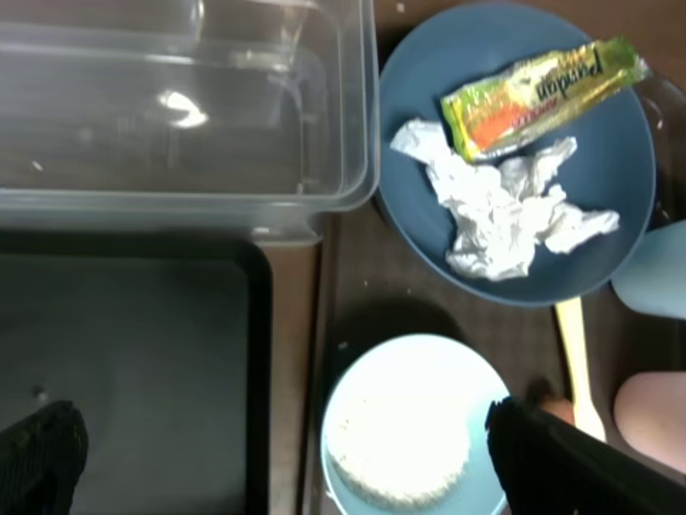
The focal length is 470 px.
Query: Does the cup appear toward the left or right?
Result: right
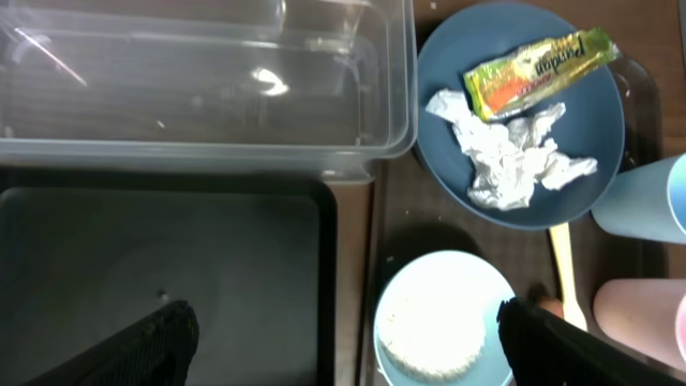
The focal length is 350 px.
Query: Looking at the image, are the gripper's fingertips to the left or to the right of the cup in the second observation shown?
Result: left
